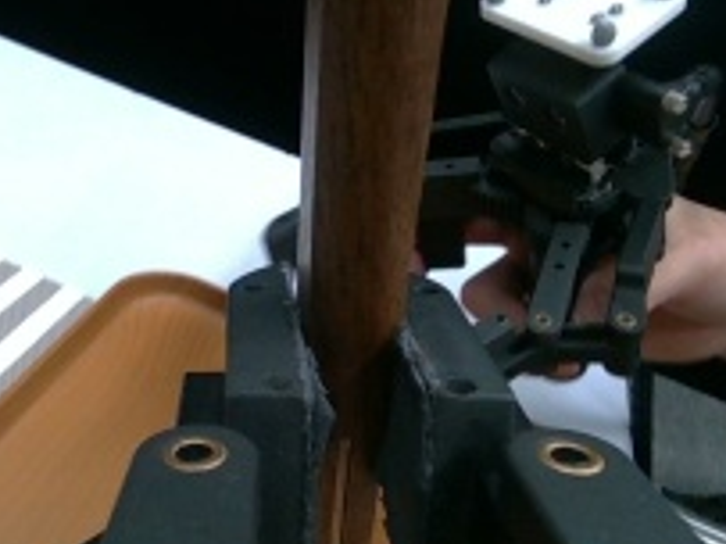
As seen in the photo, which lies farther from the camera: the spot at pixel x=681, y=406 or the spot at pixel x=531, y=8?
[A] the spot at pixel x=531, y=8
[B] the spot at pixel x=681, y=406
B

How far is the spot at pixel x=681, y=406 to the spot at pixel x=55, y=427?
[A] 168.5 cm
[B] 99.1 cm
A

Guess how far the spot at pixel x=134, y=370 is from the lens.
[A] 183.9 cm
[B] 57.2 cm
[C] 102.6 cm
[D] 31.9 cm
D

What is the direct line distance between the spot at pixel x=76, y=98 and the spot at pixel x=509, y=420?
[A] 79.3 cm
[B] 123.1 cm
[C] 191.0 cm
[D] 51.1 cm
D

